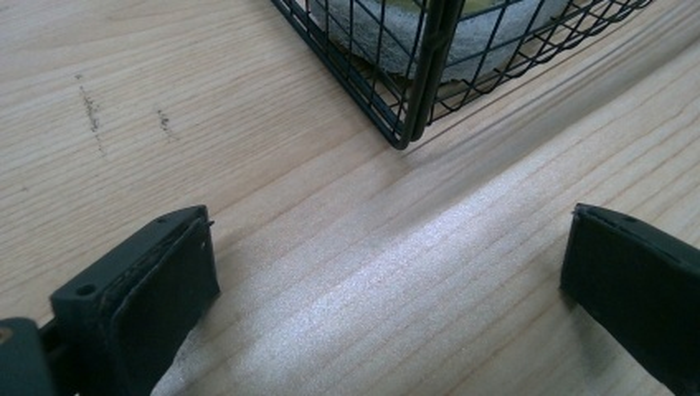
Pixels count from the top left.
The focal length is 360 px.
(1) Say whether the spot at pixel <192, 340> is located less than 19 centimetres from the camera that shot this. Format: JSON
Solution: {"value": true}
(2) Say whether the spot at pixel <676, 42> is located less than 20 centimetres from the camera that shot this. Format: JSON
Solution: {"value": true}
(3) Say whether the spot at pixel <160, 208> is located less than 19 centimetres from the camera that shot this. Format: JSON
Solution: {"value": true}
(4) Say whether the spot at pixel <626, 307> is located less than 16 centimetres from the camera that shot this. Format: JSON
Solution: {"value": true}
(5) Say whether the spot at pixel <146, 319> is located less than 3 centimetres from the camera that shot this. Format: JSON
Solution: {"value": false}
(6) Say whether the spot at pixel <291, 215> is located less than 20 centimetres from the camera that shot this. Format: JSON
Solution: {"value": true}
